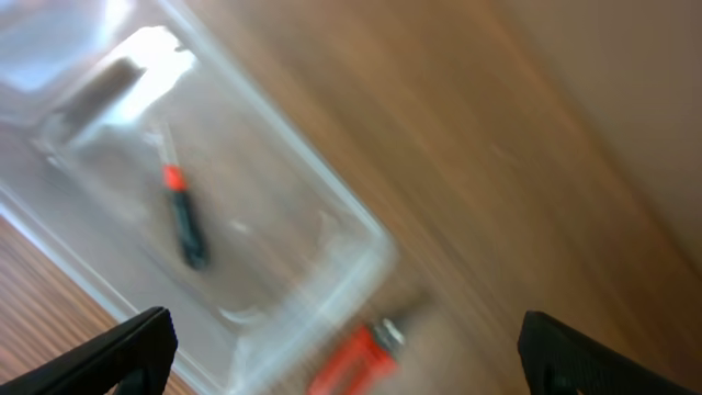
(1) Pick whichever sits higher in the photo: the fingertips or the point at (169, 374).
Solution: the fingertips
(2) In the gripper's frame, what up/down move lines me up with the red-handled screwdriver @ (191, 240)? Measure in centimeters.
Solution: down: 11.4
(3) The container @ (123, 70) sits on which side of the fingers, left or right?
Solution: left
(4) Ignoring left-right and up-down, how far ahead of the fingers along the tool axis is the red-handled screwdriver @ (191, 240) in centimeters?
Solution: 22.7
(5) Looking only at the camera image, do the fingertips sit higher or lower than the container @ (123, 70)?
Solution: lower
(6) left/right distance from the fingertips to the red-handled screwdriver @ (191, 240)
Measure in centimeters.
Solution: left: 15.6
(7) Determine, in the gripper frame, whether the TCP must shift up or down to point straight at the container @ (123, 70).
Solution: up
